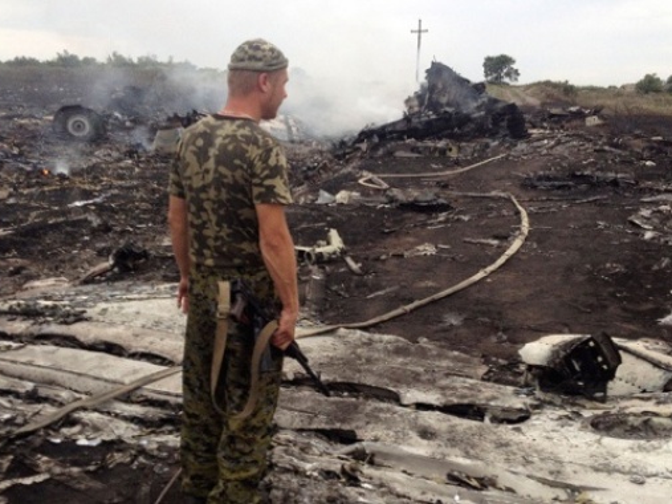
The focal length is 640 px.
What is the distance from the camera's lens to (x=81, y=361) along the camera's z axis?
13.7 feet

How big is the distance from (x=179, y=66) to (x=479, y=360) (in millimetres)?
48848

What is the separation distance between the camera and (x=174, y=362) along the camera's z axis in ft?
13.9

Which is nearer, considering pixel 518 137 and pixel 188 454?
pixel 188 454

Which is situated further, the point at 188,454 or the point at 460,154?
the point at 460,154

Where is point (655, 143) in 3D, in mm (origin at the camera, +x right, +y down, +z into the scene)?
(8038, -2719, 16225)

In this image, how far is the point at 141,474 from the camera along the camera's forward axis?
3020 mm

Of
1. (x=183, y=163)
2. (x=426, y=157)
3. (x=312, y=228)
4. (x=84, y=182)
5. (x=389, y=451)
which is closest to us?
(x=183, y=163)

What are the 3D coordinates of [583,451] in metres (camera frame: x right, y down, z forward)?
(1.23, 0.99, 3.21)

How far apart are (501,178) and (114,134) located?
12.0m

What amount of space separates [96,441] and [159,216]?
7751 mm

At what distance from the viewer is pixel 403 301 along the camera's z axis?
610cm

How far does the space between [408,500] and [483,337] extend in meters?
2.68

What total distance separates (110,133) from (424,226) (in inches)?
526

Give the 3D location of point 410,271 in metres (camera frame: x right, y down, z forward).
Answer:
(0.82, 0.21, 7.09)

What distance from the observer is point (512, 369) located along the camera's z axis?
14.9 feet

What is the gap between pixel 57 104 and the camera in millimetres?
30177

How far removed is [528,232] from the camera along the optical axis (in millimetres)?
8472

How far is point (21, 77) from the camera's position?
143 ft

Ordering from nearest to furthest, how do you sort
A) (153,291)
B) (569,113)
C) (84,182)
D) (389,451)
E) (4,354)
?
(389,451) → (4,354) → (153,291) → (84,182) → (569,113)

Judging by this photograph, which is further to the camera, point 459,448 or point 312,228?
point 312,228

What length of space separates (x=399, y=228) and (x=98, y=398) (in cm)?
604

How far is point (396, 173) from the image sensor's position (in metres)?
13.9
